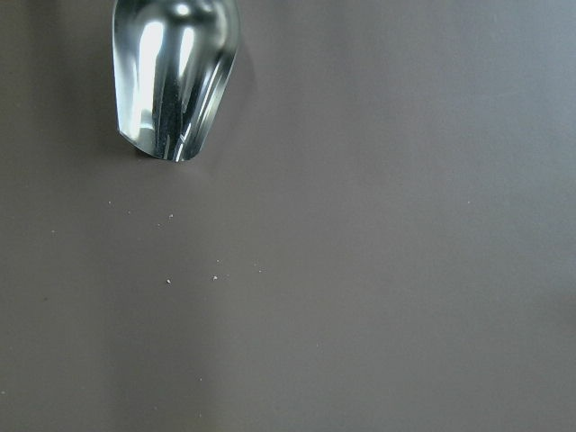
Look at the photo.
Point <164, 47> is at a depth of 32.2 centimetres.
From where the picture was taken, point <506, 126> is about 34.5 centimetres away.
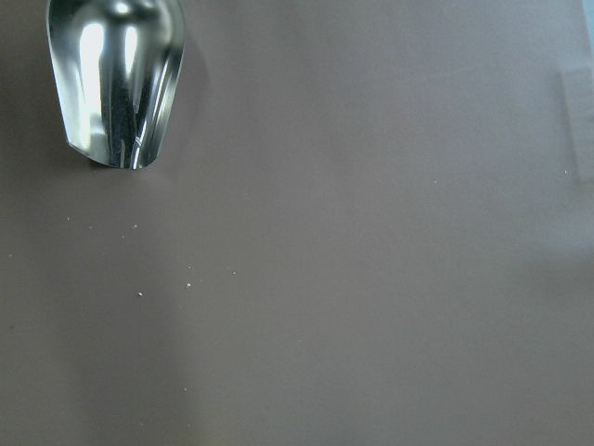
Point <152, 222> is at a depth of 34.7 centimetres.
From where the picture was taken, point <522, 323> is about 37.1 centimetres away.
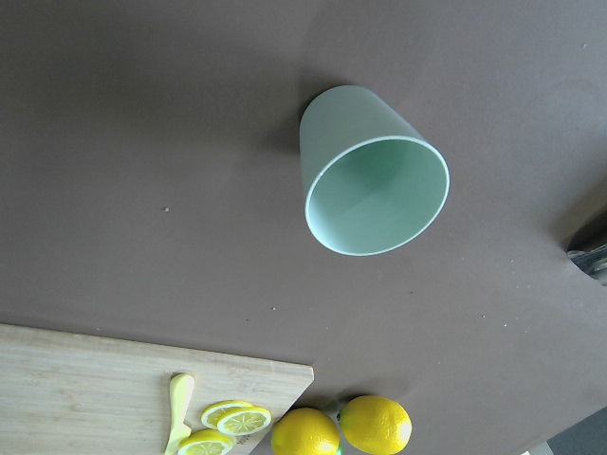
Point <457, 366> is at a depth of 53.0 centimetres.
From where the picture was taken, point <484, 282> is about 42.8 centimetres away.
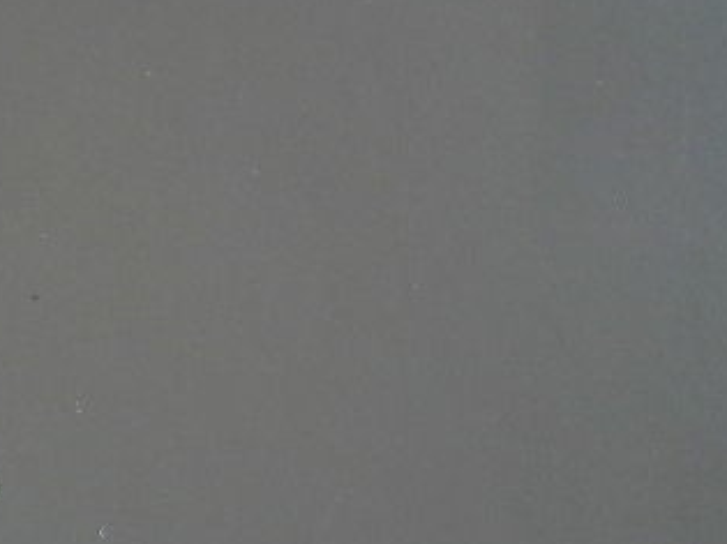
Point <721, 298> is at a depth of 36.4 centimetres.
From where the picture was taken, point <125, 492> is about 33.9 centimetres away.
